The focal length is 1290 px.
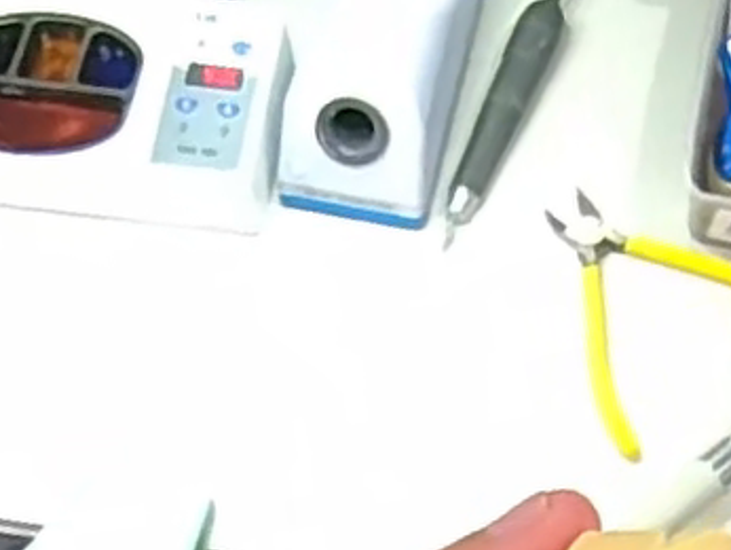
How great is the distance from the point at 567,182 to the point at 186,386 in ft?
0.79

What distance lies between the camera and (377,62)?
70.5cm

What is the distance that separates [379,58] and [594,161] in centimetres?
13.9

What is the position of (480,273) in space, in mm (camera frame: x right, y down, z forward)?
(64, -1, 717)

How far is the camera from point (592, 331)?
0.69m

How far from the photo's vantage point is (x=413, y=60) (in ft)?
2.30

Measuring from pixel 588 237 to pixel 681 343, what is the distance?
0.08 m

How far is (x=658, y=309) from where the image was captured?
700 mm

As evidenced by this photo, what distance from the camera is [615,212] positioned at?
72.3 cm

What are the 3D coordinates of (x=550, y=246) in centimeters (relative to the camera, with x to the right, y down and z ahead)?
(10.3, -1.6, 71.4)

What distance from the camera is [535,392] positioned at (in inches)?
27.19

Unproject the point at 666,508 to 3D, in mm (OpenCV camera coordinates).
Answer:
(149, 116, 637)

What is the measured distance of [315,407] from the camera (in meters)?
0.70

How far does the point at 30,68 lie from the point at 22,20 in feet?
0.09

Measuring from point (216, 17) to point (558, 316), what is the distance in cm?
24.9

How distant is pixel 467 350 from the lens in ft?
2.32

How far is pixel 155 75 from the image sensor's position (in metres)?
0.72

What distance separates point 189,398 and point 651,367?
24.7 centimetres
